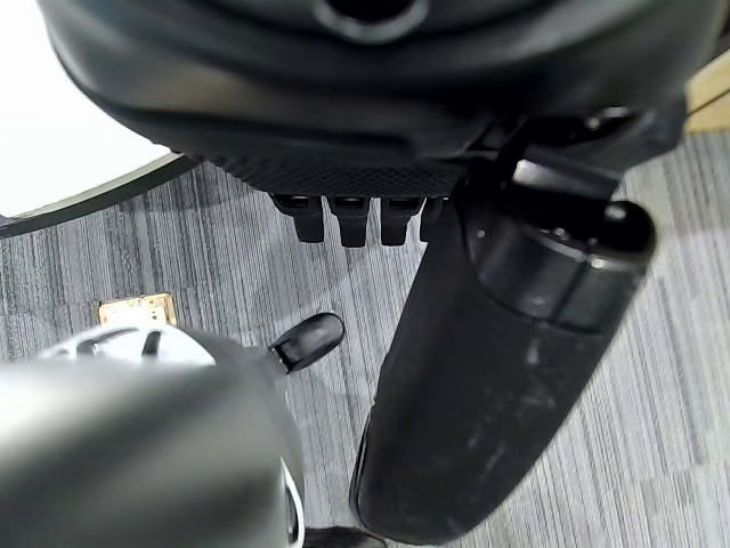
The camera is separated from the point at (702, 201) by 0.710 metres.
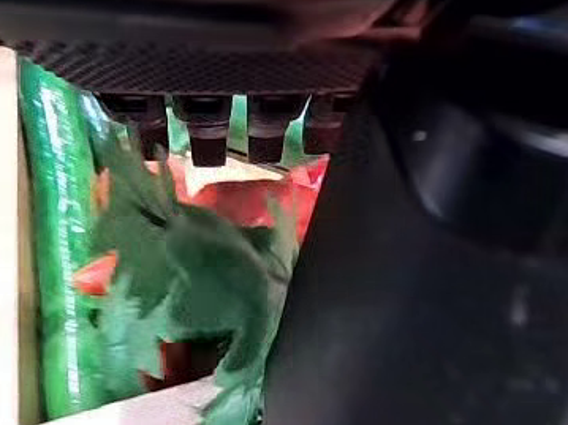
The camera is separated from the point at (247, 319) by 0.123 metres.
